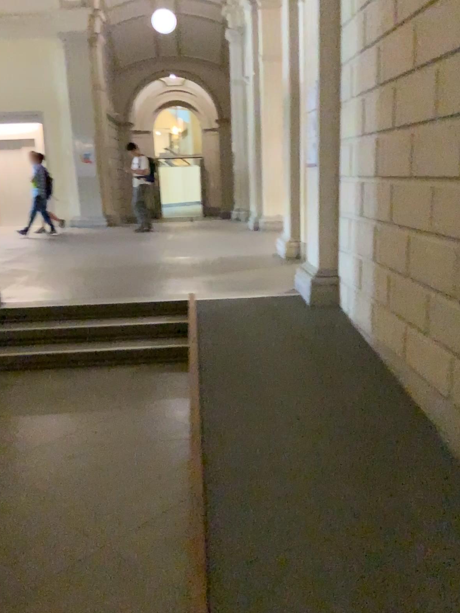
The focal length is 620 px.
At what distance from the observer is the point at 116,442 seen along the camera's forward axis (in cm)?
364

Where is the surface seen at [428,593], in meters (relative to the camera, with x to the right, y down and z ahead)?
(0.70, 1.01, 2.17)

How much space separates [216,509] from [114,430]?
1.32m

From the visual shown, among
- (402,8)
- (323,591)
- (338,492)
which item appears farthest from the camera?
(402,8)

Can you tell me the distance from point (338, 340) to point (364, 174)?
119 cm

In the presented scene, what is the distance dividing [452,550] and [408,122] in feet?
7.34

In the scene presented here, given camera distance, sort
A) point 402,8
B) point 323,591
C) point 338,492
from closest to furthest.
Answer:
1. point 323,591
2. point 338,492
3. point 402,8

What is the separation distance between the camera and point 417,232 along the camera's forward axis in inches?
133

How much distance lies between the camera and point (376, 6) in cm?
399

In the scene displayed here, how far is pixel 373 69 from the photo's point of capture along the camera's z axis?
4077 millimetres

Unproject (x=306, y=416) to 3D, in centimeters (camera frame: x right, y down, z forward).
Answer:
(43, 61, 346)

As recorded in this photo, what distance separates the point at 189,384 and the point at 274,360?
0.75 meters

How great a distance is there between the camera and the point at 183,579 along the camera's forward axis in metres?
2.36

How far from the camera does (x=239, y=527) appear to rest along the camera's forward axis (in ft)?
8.38

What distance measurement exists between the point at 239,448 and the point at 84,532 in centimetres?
87

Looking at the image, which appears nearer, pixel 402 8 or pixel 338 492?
pixel 338 492

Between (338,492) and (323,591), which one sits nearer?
(323,591)

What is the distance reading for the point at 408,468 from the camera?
2916 millimetres

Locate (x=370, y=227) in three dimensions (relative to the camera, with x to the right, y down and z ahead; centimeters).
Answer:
(95, -54, 425)

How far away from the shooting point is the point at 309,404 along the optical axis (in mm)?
3595

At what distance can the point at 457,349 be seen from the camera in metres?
2.91

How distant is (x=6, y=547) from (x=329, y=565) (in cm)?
136
